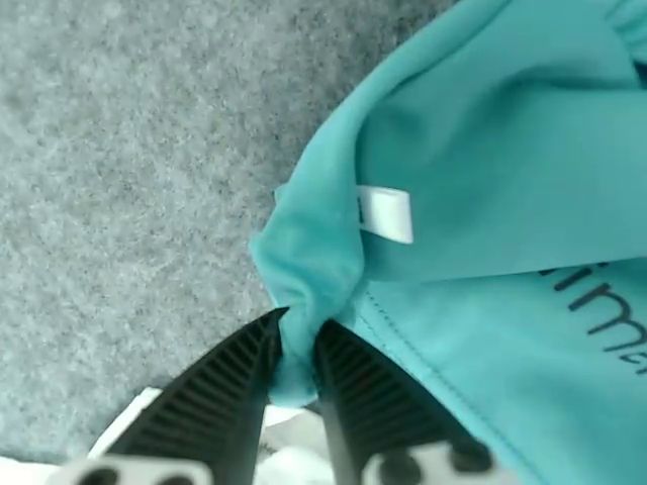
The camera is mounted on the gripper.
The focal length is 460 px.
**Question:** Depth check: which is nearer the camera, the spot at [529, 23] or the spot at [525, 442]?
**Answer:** Of the two, the spot at [529, 23] and the spot at [525, 442], the one nearest the camera is the spot at [529, 23].

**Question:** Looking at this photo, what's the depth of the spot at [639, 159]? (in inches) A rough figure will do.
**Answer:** The spot at [639, 159] has a depth from the camera of 5in.

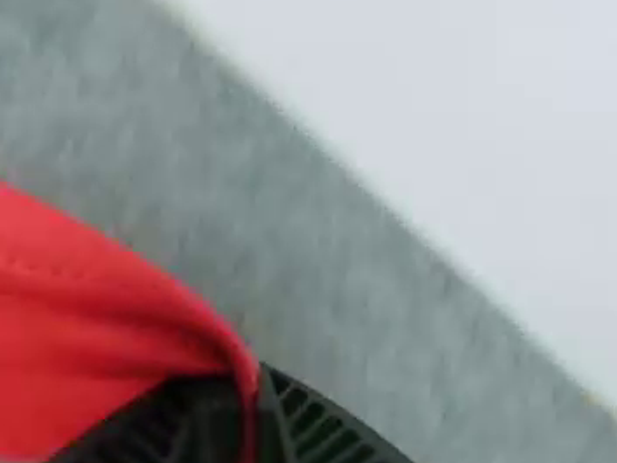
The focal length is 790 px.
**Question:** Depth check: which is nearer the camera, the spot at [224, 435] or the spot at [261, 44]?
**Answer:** Of the two, the spot at [224, 435] and the spot at [261, 44], the one nearest the camera is the spot at [224, 435].

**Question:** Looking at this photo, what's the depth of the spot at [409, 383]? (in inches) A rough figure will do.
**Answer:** The spot at [409, 383] has a depth from the camera of 16in.

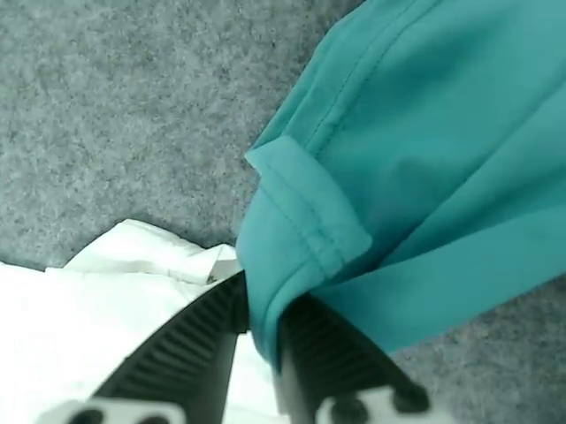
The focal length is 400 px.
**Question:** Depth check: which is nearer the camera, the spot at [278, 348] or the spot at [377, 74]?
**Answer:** Of the two, the spot at [278, 348] and the spot at [377, 74], the one nearest the camera is the spot at [278, 348].

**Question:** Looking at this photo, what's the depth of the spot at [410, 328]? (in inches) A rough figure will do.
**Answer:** The spot at [410, 328] has a depth from the camera of 5in.

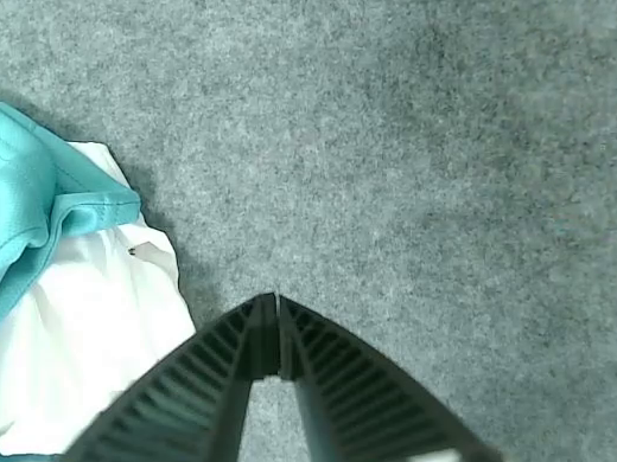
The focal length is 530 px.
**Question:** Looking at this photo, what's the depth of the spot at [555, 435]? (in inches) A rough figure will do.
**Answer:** The spot at [555, 435] has a depth from the camera of 10in.

